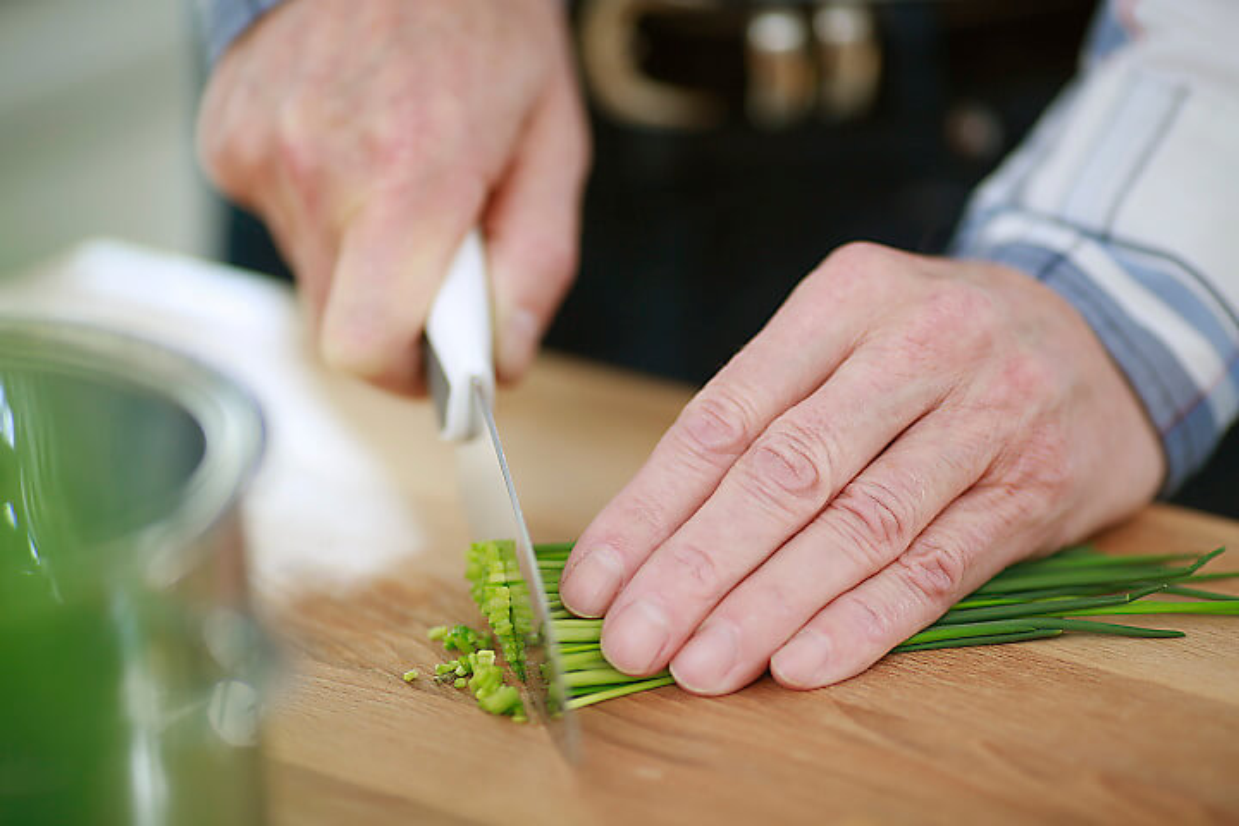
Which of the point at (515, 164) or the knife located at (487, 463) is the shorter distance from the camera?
the knife located at (487, 463)
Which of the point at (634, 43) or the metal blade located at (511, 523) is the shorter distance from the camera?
the metal blade located at (511, 523)
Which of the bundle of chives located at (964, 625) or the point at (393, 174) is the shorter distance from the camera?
the bundle of chives located at (964, 625)
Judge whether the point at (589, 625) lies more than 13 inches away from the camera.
yes
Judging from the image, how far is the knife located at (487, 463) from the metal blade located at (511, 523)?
3.9 centimetres
